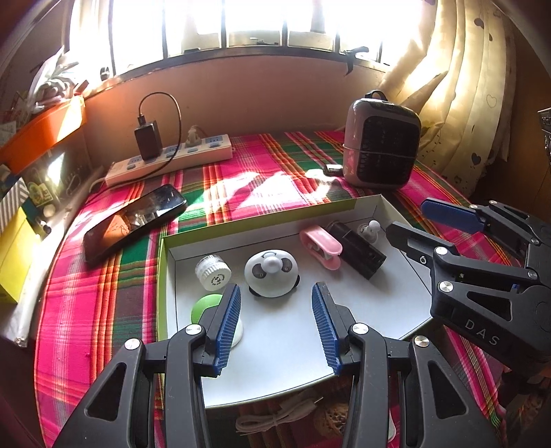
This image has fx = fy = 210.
In a mirrored copy of this image, which would be further left, the phone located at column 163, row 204 or the white panda toy? -> The white panda toy.
If a sideways scanning beam hits the phone after the white panda toy, is it travelling toward the right or left? -> Left.
